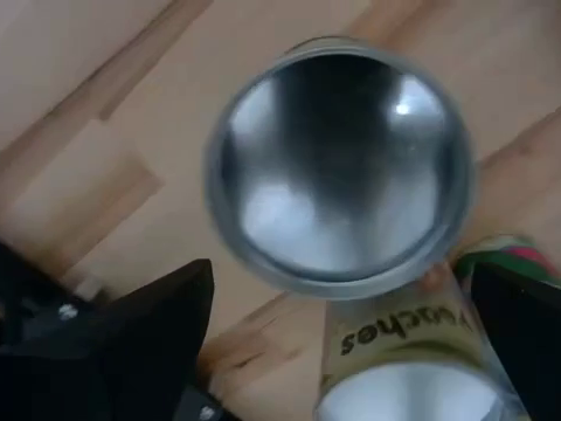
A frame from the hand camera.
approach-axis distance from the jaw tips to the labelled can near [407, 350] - 6 mm
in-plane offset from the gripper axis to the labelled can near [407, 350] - 20 mm to the right / 30 mm down
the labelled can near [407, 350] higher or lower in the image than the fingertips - lower
